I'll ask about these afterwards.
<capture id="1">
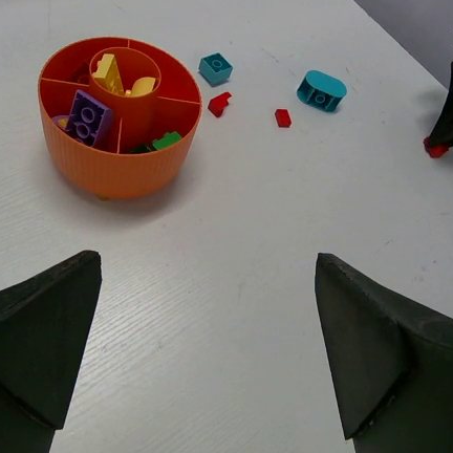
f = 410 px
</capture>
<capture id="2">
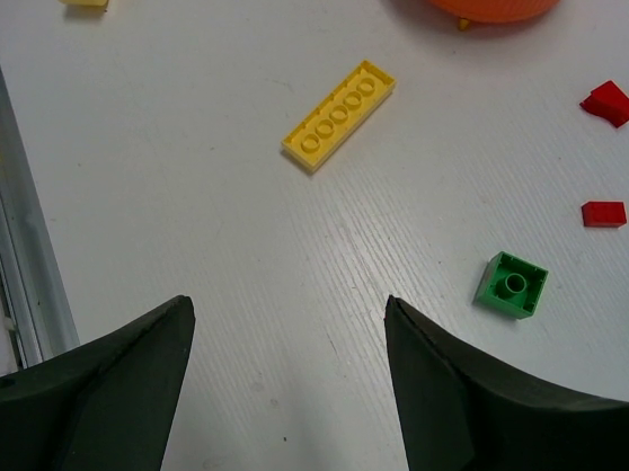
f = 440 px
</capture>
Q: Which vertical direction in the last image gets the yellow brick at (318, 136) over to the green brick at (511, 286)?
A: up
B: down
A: B
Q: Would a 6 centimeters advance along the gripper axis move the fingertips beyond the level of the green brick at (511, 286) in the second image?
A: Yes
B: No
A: B
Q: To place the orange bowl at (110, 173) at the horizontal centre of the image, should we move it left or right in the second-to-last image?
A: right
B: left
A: A
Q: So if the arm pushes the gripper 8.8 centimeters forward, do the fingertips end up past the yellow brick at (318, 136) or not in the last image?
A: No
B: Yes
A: A
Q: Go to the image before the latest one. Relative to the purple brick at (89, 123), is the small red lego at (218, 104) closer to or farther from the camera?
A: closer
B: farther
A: B
